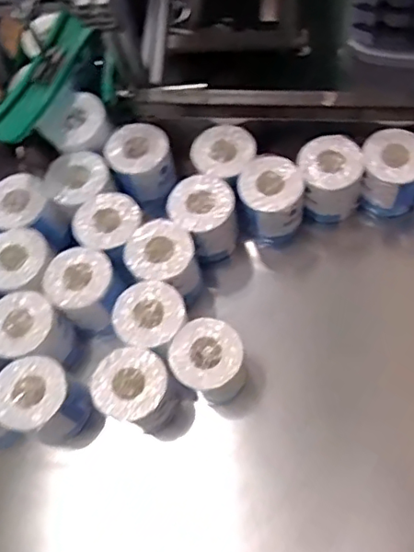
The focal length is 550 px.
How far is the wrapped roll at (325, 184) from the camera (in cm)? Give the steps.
Edge pixels: (329, 135), (329, 223)
Physical span ≈ 14.0 cm
Span in pixels = 223 - 135 = 88 px
Distance = focal length · physical span / span in pixels = 550 · 14.0 / 88 = 87.5 cm
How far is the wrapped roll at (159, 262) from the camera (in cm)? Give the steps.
Edge pixels: (123, 249), (202, 280)
Physical span ≈ 12.8 cm
Span in pixels = √((202 - 123)² + (280 - 249)²) = 85 px
Distance = focal length · physical span / span in pixels = 550 · 12.8 / 85 = 82.8 cm
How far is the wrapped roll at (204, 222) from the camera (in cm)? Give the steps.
Edge pixels: (202, 175), (202, 262)
Physical span ≈ 13.7 cm
Span in pixels = 262 - 175 = 87 px
Distance = focal length · physical span / span in pixels = 550 · 13.7 / 87 = 86.6 cm
